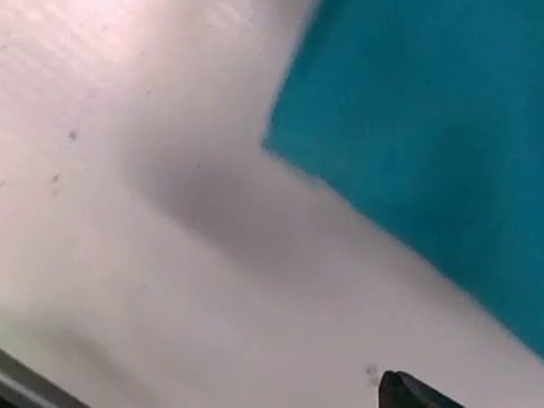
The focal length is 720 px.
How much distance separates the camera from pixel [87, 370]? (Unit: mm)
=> ~243 millimeters.
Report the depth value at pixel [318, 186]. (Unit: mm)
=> ~201 millimeters.
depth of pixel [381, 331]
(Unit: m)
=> ~0.221 meters.
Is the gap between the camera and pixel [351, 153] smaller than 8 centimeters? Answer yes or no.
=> No.
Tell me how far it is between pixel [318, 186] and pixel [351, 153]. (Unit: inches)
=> ~0.5 inches.
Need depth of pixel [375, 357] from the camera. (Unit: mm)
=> ~226 millimeters.
